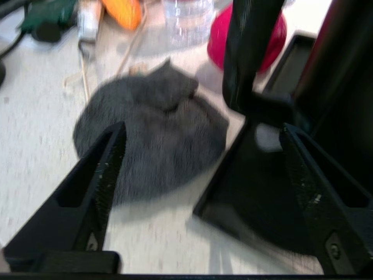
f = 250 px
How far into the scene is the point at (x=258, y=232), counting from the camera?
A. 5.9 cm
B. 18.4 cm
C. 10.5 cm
B

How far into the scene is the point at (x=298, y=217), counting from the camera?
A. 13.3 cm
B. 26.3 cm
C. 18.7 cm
C

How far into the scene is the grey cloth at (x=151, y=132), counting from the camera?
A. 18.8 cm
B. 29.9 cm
A

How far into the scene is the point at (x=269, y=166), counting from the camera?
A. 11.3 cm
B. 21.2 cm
B

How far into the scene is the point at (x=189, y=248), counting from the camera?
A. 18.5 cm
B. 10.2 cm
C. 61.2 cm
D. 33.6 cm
A

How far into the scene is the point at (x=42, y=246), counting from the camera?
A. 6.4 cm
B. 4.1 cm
A

